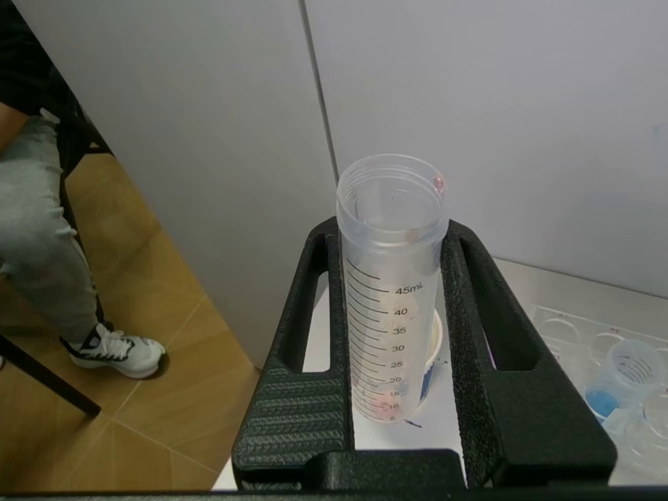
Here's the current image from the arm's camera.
the seated person @ (21,195) to the surface at (611,194) dist: 114.2 centimeters
the tube @ (391,299) to the surface at (153,26) dist: 47.6 centimeters
the surface at (422,422) to the surface at (166,457) dist: 105.8 centimeters
the surface at (287,453) to the surface at (556,401) dist: 4.4 centimeters
shallower of the seated person @ (21,195) and the tube @ (391,299): the tube
depth at the surface at (166,457): 121.5 centimeters
